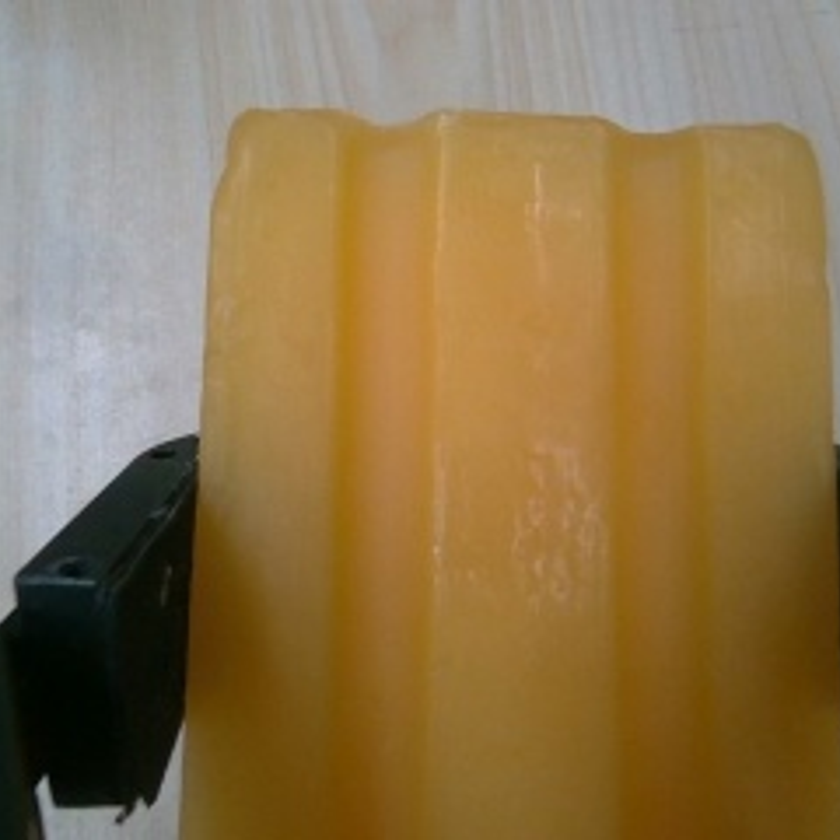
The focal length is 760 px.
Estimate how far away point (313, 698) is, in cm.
7.6
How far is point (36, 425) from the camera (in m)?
0.187
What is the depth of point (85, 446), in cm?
18.6
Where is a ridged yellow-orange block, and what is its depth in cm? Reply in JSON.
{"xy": [516, 614], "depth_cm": 7.4}
